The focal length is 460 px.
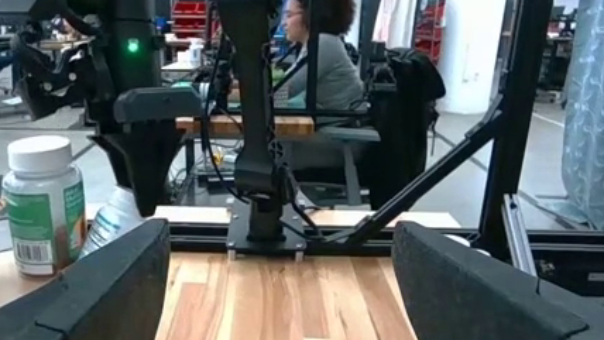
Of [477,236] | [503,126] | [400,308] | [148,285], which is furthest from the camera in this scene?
[477,236]

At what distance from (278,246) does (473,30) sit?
4857mm

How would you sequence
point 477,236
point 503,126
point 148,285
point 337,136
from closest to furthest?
point 148,285 → point 503,126 → point 477,236 → point 337,136

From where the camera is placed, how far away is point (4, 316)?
0.185ft

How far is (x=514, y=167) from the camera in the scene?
0.728 metres

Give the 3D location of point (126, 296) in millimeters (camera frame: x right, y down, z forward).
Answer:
(-30, 21, 74)

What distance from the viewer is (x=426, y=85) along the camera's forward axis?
1809mm

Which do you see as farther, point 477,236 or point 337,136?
point 337,136

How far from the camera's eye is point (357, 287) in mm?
676

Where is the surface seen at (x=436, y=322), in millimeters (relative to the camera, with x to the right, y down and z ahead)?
(25, 29, 91)

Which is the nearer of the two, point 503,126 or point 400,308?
point 400,308

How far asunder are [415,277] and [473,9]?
5379 mm

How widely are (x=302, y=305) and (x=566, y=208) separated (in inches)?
123.11

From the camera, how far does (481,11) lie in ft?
16.043

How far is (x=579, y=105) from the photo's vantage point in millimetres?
2929

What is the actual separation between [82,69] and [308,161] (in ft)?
4.661

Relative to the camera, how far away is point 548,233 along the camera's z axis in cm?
83.1

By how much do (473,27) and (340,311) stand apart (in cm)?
495.0

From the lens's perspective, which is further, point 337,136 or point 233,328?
point 337,136

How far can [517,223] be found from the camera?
0.725 m

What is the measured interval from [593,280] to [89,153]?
3.907 meters

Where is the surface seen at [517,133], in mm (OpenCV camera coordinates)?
(314, -55, 712)

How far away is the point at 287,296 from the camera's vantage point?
0.639 meters
